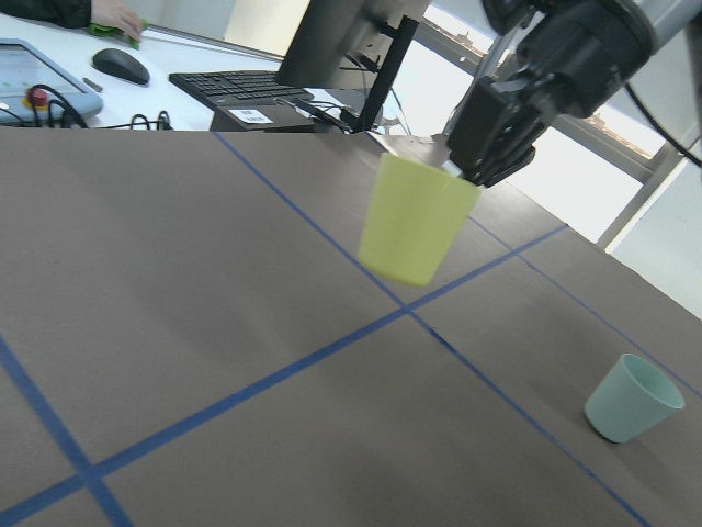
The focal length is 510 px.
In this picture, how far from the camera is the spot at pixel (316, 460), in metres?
Roughly 0.40m from the viewpoint.
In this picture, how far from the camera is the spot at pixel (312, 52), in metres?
Roughly 0.97m from the viewpoint.
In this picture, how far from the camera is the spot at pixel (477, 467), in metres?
Roughly 0.47m from the viewpoint.
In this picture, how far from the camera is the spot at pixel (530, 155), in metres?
Roughly 0.43m from the viewpoint.
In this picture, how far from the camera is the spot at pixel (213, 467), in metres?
Roughly 0.35m from the viewpoint.
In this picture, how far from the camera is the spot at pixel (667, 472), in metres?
Roughly 0.60m from the viewpoint.
